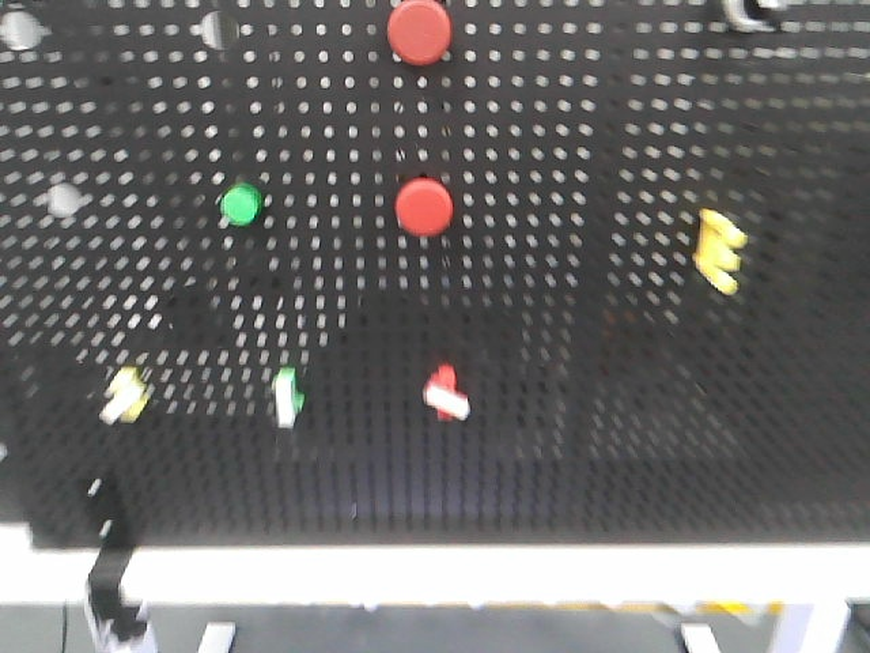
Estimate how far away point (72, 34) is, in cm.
42.7
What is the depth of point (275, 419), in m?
0.559
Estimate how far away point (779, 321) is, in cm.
52.7
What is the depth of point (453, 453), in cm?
57.5
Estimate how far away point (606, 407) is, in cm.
55.8
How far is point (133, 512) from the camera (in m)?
0.610
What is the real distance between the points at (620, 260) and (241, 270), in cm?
28.4
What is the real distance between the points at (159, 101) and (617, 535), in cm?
53.1
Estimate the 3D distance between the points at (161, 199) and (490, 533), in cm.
40.3
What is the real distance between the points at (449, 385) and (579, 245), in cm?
14.9
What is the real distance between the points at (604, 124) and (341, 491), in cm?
37.6
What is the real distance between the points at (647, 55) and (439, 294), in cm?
21.8
